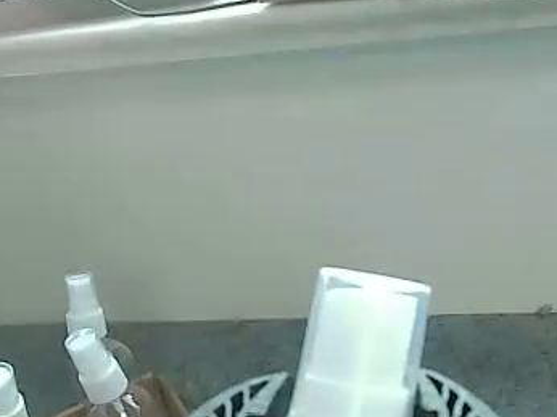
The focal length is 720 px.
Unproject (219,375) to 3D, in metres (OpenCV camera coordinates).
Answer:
(-0.046, 0.132, 0.578)

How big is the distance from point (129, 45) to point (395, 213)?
0.220 meters

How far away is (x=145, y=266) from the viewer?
25.38 inches

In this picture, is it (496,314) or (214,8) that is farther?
(496,314)

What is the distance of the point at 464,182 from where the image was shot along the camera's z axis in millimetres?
521

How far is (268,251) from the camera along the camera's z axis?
601mm

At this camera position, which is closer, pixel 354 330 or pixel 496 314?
pixel 354 330

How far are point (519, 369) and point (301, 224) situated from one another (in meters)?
0.201

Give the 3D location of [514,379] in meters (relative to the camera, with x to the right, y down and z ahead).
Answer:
(0.167, 0.122, 0.496)

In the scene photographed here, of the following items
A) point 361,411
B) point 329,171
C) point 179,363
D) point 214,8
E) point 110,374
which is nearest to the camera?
point 361,411

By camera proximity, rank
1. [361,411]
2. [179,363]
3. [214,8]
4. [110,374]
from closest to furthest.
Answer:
1. [361,411]
2. [110,374]
3. [214,8]
4. [179,363]

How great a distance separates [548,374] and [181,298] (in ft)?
1.053

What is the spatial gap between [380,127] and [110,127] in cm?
21.1

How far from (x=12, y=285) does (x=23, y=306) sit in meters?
0.023

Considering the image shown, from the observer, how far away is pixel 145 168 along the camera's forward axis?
59.6cm

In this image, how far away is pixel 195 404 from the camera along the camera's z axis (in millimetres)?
556

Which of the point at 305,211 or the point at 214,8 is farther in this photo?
the point at 305,211

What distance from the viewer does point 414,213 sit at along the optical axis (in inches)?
21.45

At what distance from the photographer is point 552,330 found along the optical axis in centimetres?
52.7

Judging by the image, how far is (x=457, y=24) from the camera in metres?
0.449

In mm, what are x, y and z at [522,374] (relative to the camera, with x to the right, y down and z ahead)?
(174, 119, 497)

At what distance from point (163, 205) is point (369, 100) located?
19.8cm

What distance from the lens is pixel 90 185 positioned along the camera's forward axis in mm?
620
